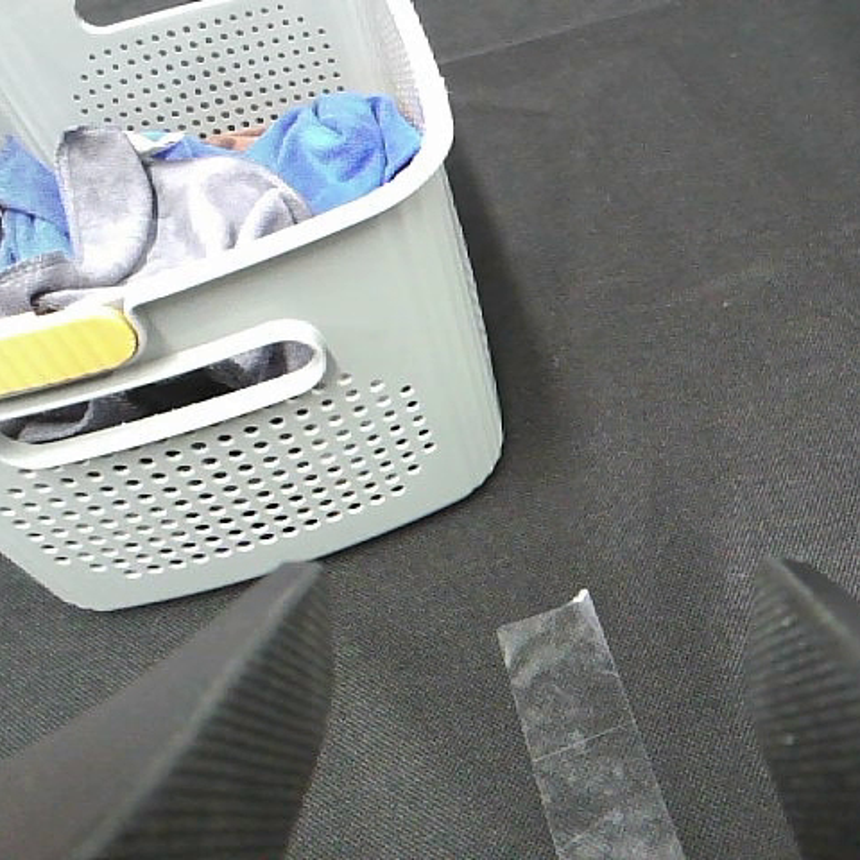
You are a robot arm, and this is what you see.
### How far away is the greyish-lavender terry towel at x=185, y=205 from the hand's fingertips? In inches, please.
17.2 inches

### How far away is the small bright blue cloth at x=335, y=146 from the hand's fingertips? In inches, please.
17.3 inches

### How far away is the grey perforated plastic basket at x=292, y=486 from the hand's fingertips? In inches, please.
11.0 inches

